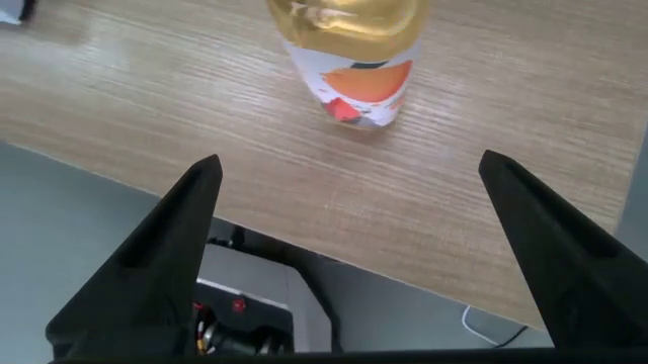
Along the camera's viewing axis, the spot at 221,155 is 26 cm out.
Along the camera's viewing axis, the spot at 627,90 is 24 cm out.
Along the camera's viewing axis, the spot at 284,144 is 26 cm out.
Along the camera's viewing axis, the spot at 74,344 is 6 cm out.
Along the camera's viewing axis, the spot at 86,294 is 7 cm out.
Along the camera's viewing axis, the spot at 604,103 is 24 cm out.
